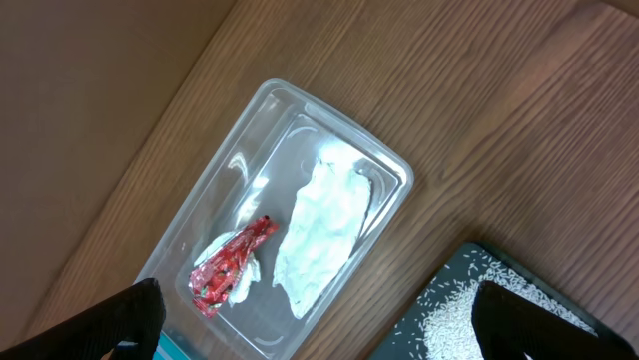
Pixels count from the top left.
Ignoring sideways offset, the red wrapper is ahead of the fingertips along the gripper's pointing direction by 24 centimetres.
